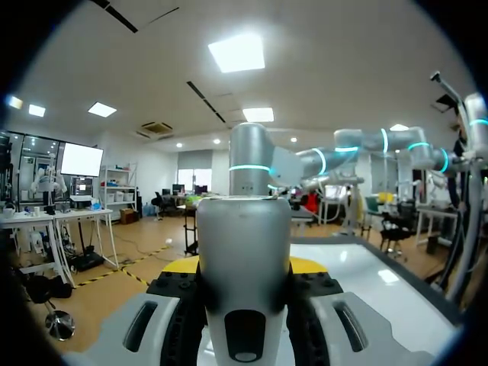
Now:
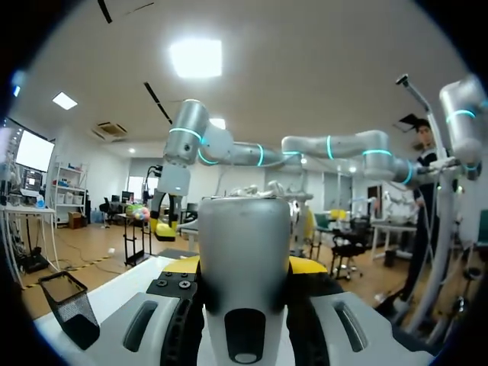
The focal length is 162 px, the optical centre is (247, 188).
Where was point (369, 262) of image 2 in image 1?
[413, 247]
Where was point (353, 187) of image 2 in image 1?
[399, 170]
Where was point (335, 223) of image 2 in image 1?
[383, 206]
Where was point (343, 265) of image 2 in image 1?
[390, 249]
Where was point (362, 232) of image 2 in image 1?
[408, 216]
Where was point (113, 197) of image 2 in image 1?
[164, 190]
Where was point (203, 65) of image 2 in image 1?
[246, 60]
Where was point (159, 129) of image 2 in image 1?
[206, 122]
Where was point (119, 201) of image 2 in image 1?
[170, 194]
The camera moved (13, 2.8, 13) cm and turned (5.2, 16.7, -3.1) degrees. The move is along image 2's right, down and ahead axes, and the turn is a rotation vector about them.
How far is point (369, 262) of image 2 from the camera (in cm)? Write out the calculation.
Match in image 1: (413, 247)
Lens distortion: too large to triangulate
Depth: about 219.2 cm
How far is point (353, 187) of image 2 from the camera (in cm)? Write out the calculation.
Match in image 1: (399, 170)
Lens distortion: too large to triangulate
Depth: about 443.0 cm
